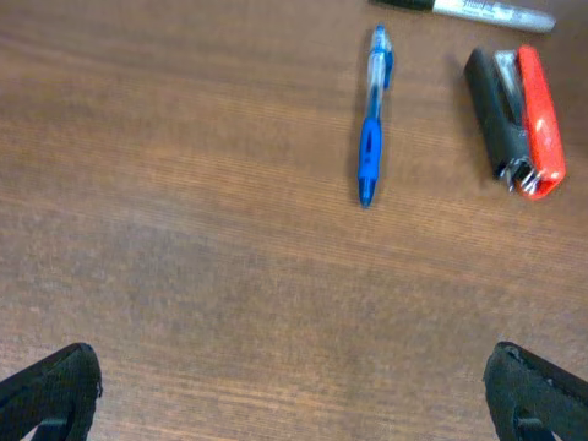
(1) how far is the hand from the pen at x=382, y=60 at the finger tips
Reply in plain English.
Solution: That's about 8.5 inches.
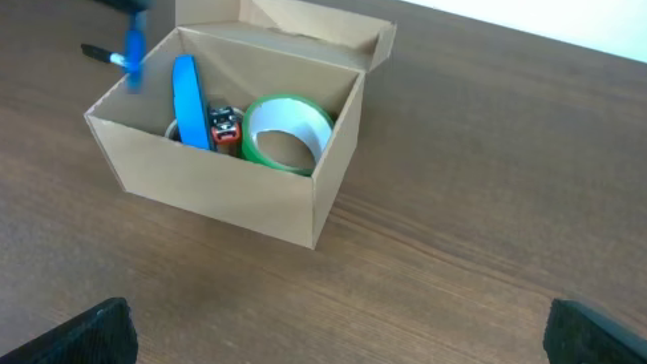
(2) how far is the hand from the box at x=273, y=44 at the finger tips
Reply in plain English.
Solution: That's about 14.9 inches.
